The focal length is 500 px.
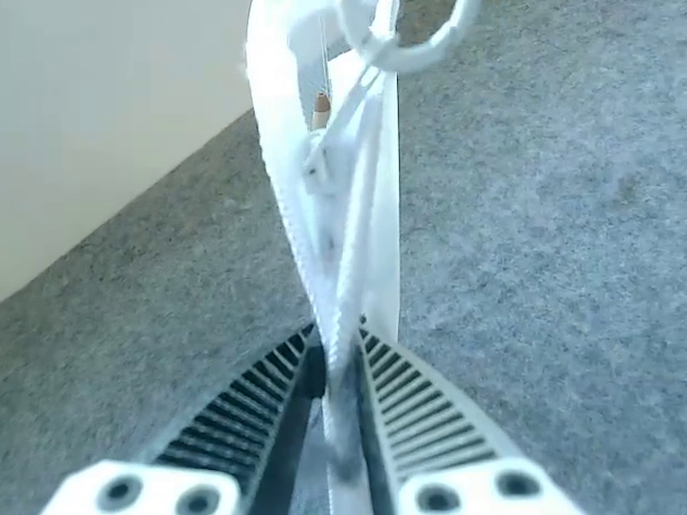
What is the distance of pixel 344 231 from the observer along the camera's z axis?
0.134m

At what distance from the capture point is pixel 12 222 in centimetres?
43.7

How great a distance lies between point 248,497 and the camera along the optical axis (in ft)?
0.251

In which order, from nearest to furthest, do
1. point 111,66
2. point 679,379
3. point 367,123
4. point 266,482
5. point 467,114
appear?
1. point 266,482
2. point 367,123
3. point 679,379
4. point 111,66
5. point 467,114

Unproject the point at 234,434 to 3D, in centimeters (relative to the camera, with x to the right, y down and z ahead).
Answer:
(-1.9, 3.1, 8.8)

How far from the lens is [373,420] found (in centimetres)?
9.5

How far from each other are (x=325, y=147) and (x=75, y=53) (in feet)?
1.147

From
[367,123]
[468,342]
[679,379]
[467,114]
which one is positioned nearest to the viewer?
[367,123]

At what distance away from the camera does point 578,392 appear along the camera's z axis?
31.3 centimetres

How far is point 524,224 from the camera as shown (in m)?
0.393

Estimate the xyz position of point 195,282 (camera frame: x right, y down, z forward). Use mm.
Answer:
(-130, 22, 437)

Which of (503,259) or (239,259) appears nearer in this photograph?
(503,259)

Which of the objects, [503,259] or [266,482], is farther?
[503,259]

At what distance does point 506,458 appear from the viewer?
81 millimetres

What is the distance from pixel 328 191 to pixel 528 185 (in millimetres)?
321

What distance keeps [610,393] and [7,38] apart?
1.561ft

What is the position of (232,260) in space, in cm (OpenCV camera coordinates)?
(-9.7, 0.3, 43.6)

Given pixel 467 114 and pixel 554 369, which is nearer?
pixel 554 369

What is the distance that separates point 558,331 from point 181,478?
1.042ft

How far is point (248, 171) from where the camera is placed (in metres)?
0.486

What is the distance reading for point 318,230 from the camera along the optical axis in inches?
5.32

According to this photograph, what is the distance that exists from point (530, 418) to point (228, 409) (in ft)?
0.881

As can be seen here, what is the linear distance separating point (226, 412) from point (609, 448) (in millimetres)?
274
